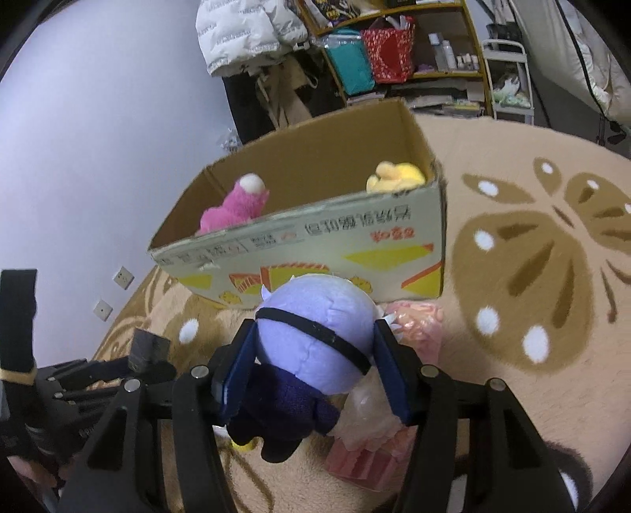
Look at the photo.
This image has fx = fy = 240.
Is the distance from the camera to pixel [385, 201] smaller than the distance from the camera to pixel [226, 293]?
yep

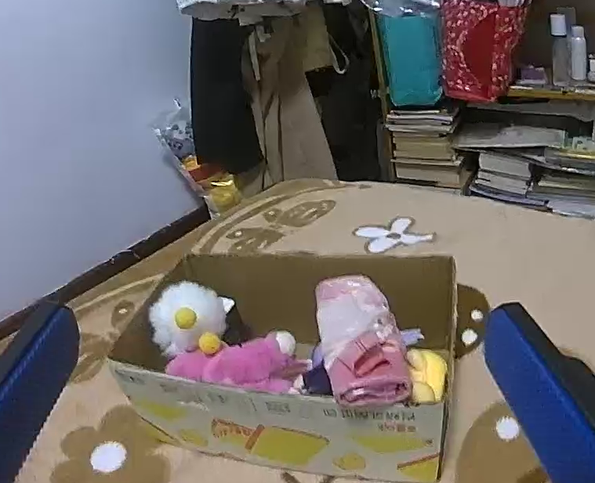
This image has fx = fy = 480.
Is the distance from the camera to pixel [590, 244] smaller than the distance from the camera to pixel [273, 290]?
nope

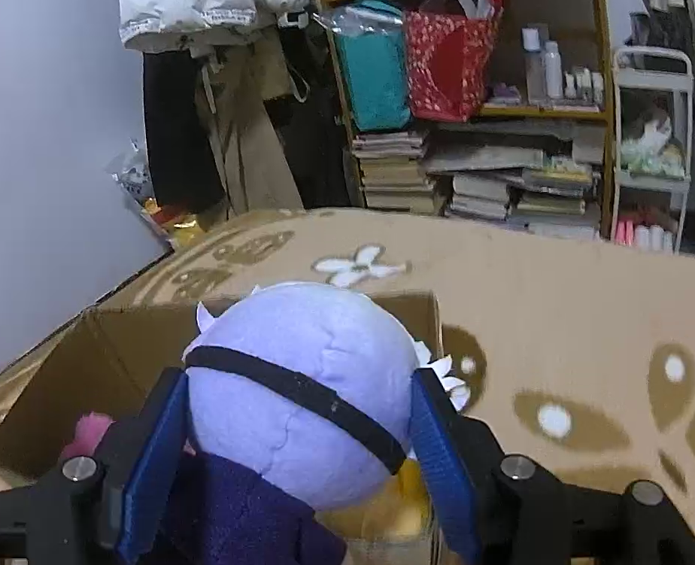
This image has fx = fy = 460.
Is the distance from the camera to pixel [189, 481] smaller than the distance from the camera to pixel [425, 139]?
yep

